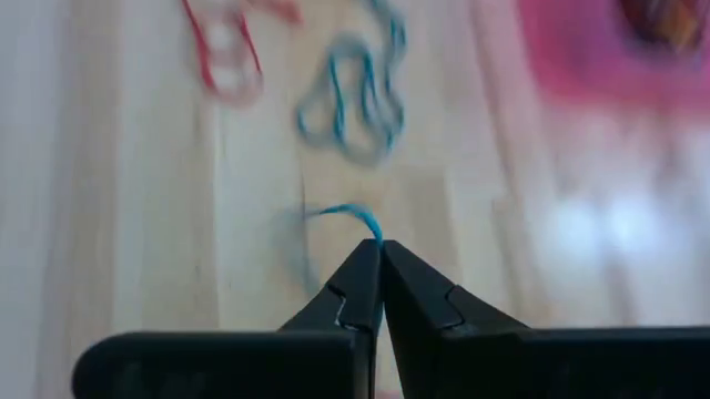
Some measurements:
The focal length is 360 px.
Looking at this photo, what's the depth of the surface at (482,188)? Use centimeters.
Approx. 22.9 centimeters.
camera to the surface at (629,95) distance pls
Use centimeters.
Approx. 26.6 centimeters.
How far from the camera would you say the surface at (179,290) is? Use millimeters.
Approx. 168 millimeters.
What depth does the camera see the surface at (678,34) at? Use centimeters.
Approx. 26.3 centimeters.
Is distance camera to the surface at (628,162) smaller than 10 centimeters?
No.
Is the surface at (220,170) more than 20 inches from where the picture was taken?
No.
